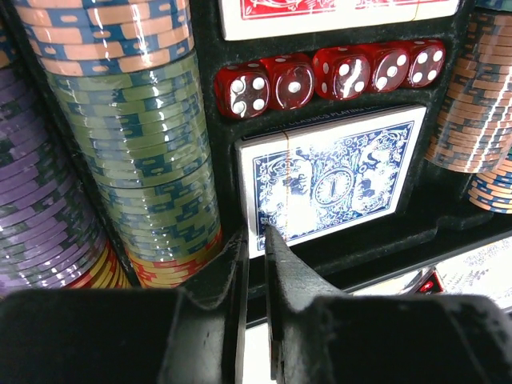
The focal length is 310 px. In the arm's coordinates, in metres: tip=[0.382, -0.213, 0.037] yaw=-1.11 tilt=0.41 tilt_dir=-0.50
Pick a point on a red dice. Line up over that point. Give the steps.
Red dice: at (342, 68)
Spot straight below the gripper: (256, 234)
Offset right in the image ≈ 0.035 m
Offset up in the image ≈ 0.073 m
Image right, in the arm's axes = (cos(yaw), sin(yaw)) = (cos(-1.11), sin(-1.11)) = (0.445, -0.896)
Image up, in the arm's axes = (-sin(yaw), cos(yaw)) = (0.896, 0.445)
Move = offset right × image right + offset up × image up = 0.035 × (0.445, -0.896) + 0.073 × (0.896, 0.445) = (0.081, 0.001) m
New position = tip + move = (0.382, -0.213) + (0.081, 0.001) = (0.463, -0.212) m
Distance to move = √(0.081² + 0.001²) = 0.081 m
Lined up to begin with (within 0.02 m)? 0.081 ≥ 0.02, so no
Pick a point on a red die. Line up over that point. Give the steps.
Red die: at (242, 90)
Spot straight below the gripper: (256, 234)
Offset right in the image ≈ -0.004 m
Offset up in the image ≈ 0.069 m
Image right, in the arm's axes = (cos(yaw), sin(yaw)) = (cos(-1.11), sin(-1.11)) = (0.445, -0.896)
Image up, in the arm's axes = (-sin(yaw), cos(yaw)) = (0.896, 0.445)
Move = offset right × image right + offset up × image up = -0.004 × (0.445, -0.896) + 0.069 × (0.896, 0.445) = (0.060, 0.034) m
New position = tip + move = (0.382, -0.213) + (0.060, 0.034) = (0.442, -0.179) m
Distance to move = √(0.060² + 0.034²) = 0.069 m
Lined up to begin with (within 0.02 m)? 0.069 ≥ 0.02, so no
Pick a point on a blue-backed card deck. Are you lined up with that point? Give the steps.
Blue-backed card deck: at (326, 175)
Spot straight below the gripper: (256, 234)
Offset right in the image ≈ 0.034 m
Offset up in the image ≈ 0.026 m
Image right, in the arm's axes = (cos(yaw), sin(yaw)) = (cos(-1.11), sin(-1.11)) = (0.445, -0.896)
Image up, in the arm's axes = (-sin(yaw), cos(yaw)) = (0.896, 0.445)
Move = offset right × image right + offset up × image up = 0.034 × (0.445, -0.896) + 0.026 × (0.896, 0.445) = (0.038, -0.019) m
New position = tip + move = (0.382, -0.213) + (0.038, -0.019) = (0.420, -0.232) m
Distance to move = √(0.038² + (-0.019)²) = 0.042 m
Lined up (within 0.02 m)? 0.042 ≥ 0.02, so no
